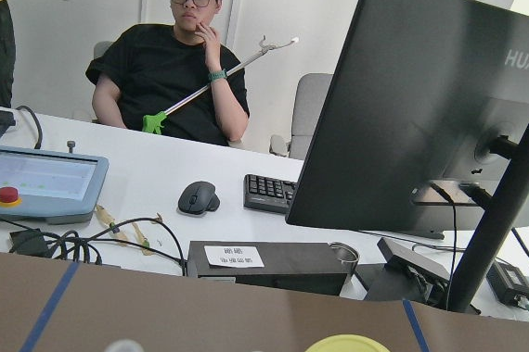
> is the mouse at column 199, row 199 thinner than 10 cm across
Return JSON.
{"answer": true}
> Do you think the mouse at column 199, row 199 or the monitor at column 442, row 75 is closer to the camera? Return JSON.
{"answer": "monitor"}
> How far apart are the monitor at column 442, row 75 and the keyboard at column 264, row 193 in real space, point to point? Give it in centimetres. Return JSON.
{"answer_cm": 47.3}
